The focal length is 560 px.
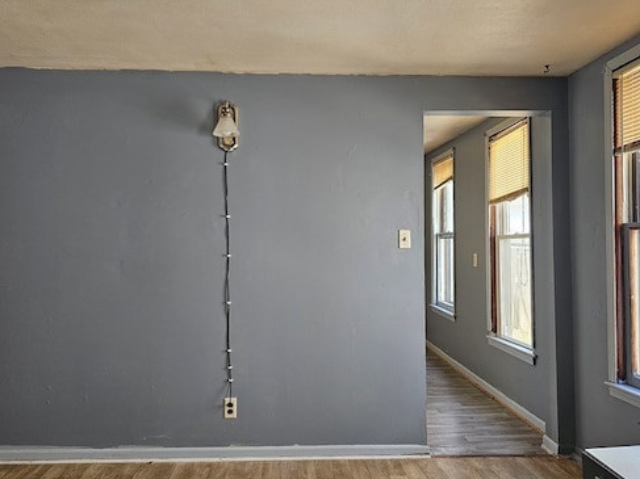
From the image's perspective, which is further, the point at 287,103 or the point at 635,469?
the point at 287,103

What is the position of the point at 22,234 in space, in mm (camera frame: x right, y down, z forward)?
(-1774, -31, 3286)

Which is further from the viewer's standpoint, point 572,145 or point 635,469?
point 572,145

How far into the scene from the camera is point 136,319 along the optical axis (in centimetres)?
332

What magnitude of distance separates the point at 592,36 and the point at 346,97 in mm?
1356

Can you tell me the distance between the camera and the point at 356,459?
3338 millimetres

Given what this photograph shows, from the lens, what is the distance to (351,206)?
3438 millimetres

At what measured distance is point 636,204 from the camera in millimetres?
2936

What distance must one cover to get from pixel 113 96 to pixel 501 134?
9.99 ft

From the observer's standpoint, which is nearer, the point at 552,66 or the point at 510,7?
the point at 510,7

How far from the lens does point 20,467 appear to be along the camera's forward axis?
3175 mm

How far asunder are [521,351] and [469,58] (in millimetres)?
2212

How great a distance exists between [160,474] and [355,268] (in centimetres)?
162

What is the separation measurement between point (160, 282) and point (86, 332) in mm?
529

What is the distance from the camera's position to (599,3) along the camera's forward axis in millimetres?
2446

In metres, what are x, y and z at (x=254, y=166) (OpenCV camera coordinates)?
(-0.40, -0.45, 3.39)

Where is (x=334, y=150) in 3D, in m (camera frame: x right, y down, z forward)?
(0.09, -0.55, 3.43)

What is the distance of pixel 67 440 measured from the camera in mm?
3279

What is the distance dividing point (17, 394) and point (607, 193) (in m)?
3.55

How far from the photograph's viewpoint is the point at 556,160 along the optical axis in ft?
11.5

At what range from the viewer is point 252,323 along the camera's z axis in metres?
3.37
